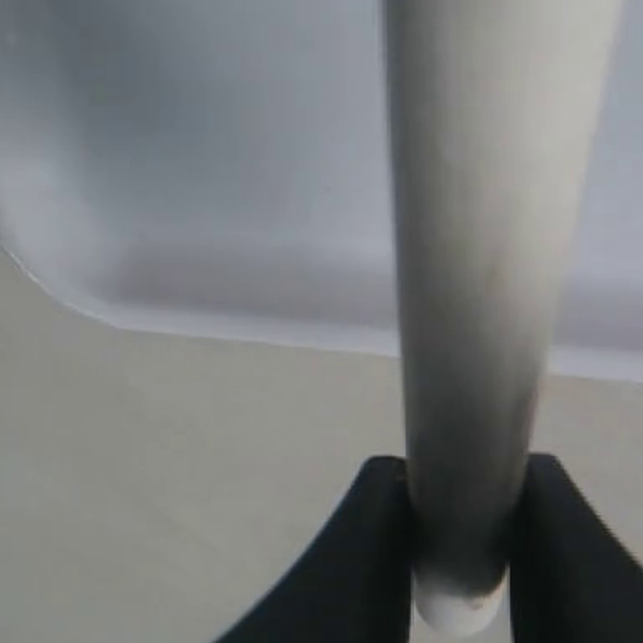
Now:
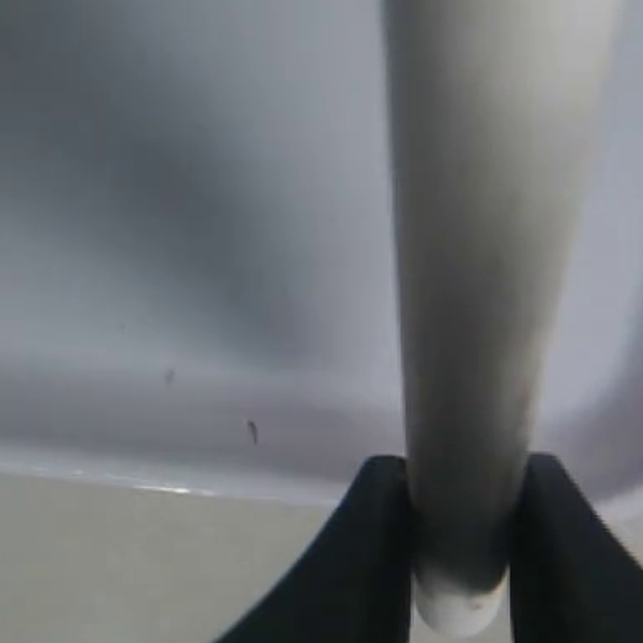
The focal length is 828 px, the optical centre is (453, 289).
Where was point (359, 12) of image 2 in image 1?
out of view
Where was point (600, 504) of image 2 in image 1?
out of view
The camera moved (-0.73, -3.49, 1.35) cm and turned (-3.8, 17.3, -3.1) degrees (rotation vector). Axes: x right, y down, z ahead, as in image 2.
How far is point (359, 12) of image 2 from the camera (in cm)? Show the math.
Same point in image 1: out of view, so can't triangulate
Depth ~ 12.5 cm
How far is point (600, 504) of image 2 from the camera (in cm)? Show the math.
Same point in image 1: out of view, so can't triangulate
Depth ~ 15.8 cm
